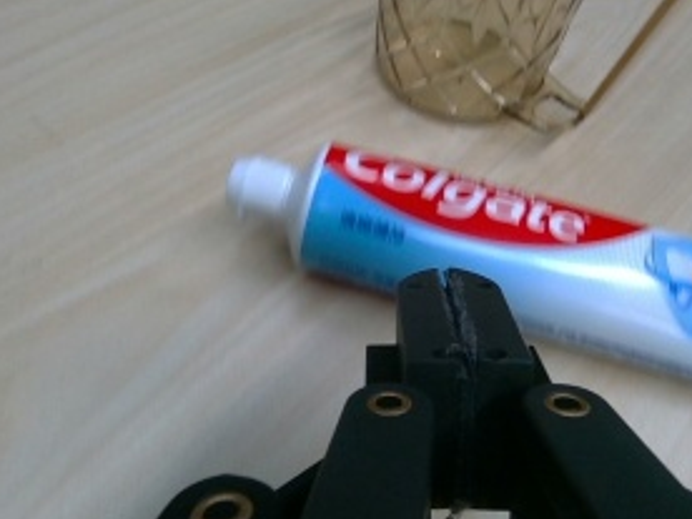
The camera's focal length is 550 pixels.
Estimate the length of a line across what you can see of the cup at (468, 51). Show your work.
Actual size ≈ 6.8 cm
Endpoints: (377, 51), (555, 51)
Size in pixels = 555 - 377 = 178 px
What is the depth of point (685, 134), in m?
0.235
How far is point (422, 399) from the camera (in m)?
0.073
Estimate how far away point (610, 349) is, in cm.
16.2
